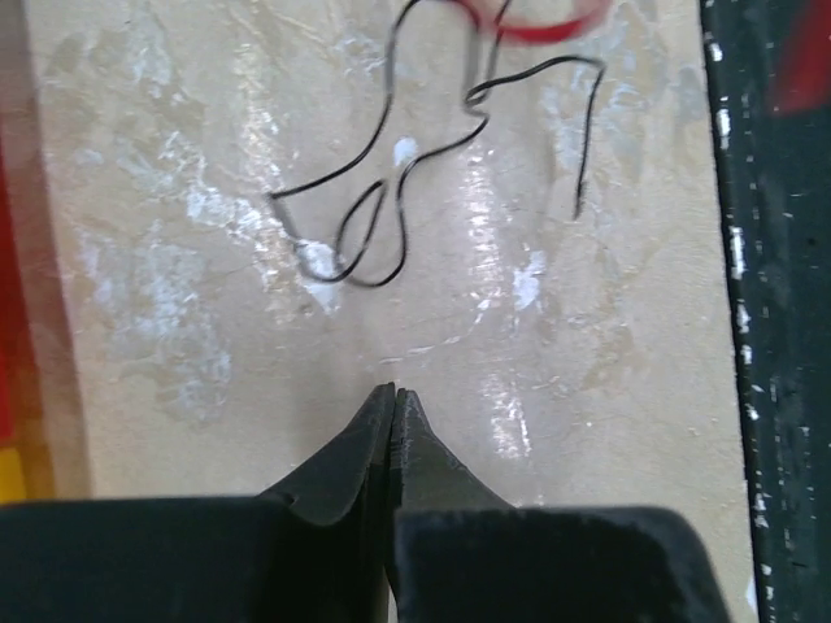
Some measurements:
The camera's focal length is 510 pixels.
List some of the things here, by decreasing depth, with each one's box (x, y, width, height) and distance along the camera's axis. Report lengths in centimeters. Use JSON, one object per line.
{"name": "black bent wire", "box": [269, 0, 336, 288], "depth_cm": 16.6}
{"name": "red plastic object", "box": [0, 352, 13, 94], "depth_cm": 14.4}

